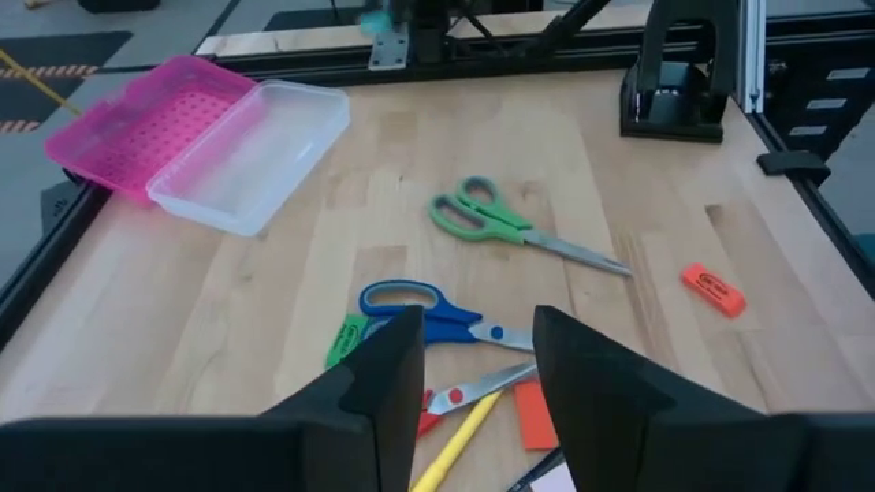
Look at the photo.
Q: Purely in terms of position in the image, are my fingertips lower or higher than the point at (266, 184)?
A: lower
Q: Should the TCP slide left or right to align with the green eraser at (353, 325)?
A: left
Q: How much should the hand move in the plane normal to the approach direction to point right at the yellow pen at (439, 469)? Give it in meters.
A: 0.012 left / 0.175 down
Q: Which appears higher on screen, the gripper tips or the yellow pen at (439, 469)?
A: the gripper tips
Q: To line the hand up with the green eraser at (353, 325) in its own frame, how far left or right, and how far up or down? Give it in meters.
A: 0.082 left / 0.125 down
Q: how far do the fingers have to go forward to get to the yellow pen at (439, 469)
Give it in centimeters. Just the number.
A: 12.2
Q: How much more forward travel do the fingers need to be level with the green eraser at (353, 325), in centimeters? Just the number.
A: 21.9
